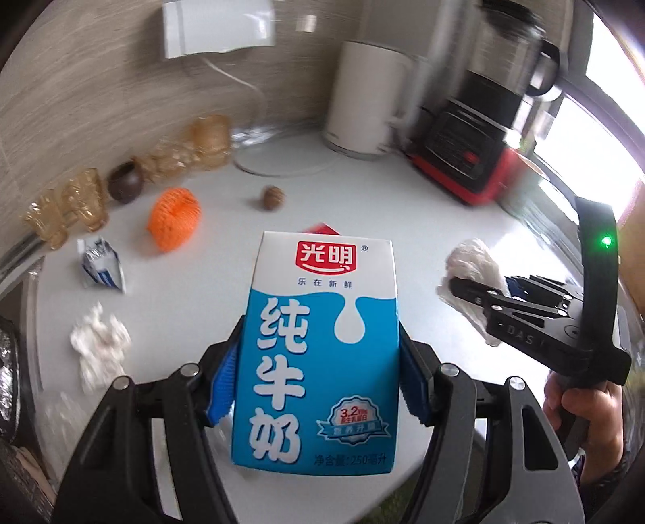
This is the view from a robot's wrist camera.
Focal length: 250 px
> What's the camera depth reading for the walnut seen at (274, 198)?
about 33.7 cm
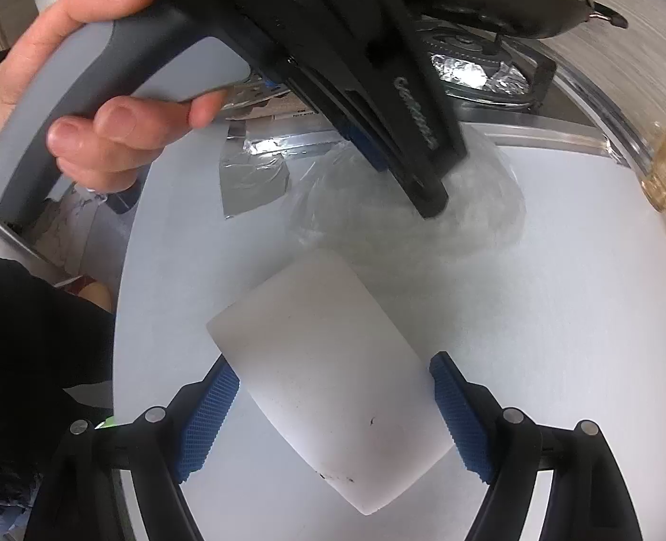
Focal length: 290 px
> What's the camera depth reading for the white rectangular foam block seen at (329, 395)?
about 9.9 cm
